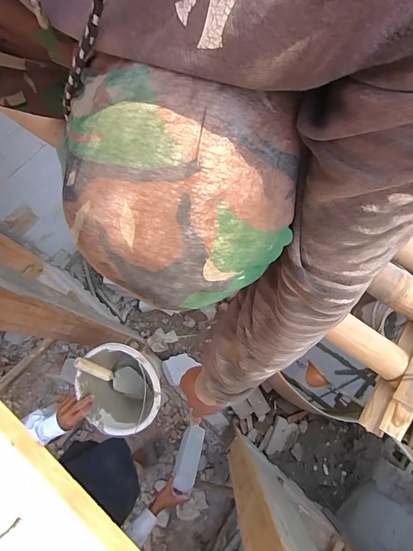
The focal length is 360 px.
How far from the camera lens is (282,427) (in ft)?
8.181

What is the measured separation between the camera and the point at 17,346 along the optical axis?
2.578 m

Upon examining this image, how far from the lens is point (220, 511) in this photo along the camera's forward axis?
94.47 inches

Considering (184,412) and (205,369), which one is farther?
(184,412)

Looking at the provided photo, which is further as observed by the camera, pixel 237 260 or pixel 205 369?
pixel 205 369

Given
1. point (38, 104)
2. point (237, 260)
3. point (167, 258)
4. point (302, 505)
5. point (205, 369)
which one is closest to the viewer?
point (167, 258)

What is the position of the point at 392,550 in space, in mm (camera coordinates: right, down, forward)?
(930, 1371, 1793)

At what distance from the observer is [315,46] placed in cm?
15.7

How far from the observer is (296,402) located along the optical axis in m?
2.590

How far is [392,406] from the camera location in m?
0.557

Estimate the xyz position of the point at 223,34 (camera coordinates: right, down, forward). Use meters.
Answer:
(0.009, -0.120, 0.175)

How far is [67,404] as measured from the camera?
1072 millimetres

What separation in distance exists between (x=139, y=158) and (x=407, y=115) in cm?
13.1

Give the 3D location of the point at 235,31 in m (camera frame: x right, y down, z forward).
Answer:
(0.014, -0.120, 0.171)

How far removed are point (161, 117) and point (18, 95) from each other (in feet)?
1.649

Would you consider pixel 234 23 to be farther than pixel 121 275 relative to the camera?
No

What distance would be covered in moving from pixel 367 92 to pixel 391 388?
57.7cm

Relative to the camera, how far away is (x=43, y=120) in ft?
2.174

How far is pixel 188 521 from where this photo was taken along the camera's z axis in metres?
2.344

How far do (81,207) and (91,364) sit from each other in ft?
3.092

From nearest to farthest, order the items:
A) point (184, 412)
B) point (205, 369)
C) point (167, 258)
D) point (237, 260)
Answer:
1. point (167, 258)
2. point (237, 260)
3. point (205, 369)
4. point (184, 412)

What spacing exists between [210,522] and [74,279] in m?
1.913

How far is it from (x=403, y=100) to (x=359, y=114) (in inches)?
0.86
